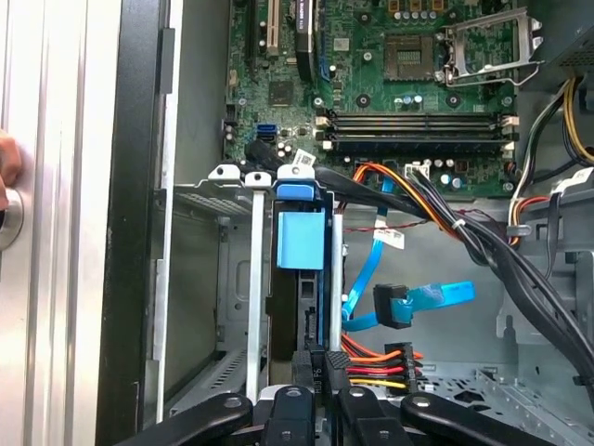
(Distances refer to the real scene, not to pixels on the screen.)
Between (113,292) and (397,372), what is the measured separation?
0.438 feet

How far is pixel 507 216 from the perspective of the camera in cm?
30.4

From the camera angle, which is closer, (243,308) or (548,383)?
(548,383)

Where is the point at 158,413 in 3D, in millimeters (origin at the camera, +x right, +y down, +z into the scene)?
(-60, 82, 160)

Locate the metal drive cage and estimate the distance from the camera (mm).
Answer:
(253, 279), 174 mm

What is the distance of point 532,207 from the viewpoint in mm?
268

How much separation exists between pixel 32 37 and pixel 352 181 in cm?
36.9

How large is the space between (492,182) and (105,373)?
0.991ft

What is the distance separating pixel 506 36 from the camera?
0.299 meters

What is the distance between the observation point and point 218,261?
0.328 metres

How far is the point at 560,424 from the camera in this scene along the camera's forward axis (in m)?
0.222

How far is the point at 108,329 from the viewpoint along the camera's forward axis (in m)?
0.157

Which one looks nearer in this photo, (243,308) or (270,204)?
(270,204)

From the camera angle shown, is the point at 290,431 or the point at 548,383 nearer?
the point at 290,431

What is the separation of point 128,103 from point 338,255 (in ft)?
0.390

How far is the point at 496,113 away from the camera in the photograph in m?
0.296

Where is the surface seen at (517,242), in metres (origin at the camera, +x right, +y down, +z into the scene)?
(0.165, 0.011, 0.270)

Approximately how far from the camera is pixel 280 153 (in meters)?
0.308
